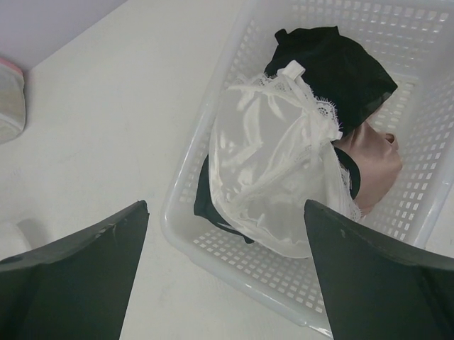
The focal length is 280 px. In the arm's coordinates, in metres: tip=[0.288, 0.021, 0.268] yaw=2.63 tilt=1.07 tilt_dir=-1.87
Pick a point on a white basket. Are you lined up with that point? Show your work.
White basket: pixel (407, 35)
Going straight down, the gripper lands at: (286, 210)
Gap right in the image ≈ 0.138 m
Gap up in the image ≈ 0.187 m
Image right, in the arm's axes = (cos(yaw), sin(yaw)) = (cos(2.63), sin(2.63)) = (-0.872, 0.490)
Image up, in the arm's axes = (-sin(yaw), cos(yaw)) = (-0.490, -0.872)
Move = gap right × image right + gap up × image up = 0.138 × (-0.872, 0.490) + 0.187 × (-0.490, -0.872) = (-0.212, -0.095) m
Goal = tip + move = (0.288, 0.021) + (-0.212, -0.095) = (0.076, -0.074) m
Length of the move = √((-0.212)² + (-0.095)²) = 0.232 m
Lined up (within 0.02 m)? 0.232 ≥ 0.02, so no
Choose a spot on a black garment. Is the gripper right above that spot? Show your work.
Black garment: pixel (342, 74)
Going straight down, the gripper lands at: (286, 210)
Gap right in the image ≈ 0.071 m
Gap up in the image ≈ 0.150 m
Image right, in the arm's axes = (cos(yaw), sin(yaw)) = (cos(2.63), sin(2.63)) = (-0.872, 0.490)
Image up, in the arm's axes = (-sin(yaw), cos(yaw)) = (-0.490, -0.872)
Move = gap right × image right + gap up × image up = 0.071 × (-0.872, 0.490) + 0.150 × (-0.490, -0.872) = (-0.135, -0.096) m
Goal = tip + move = (0.288, 0.021) + (-0.135, -0.096) = (0.153, -0.075) m
Length of the move = √((-0.135)² + (-0.096)²) = 0.166 m
Lined up (within 0.02 m)? 0.166 ≥ 0.02, so no
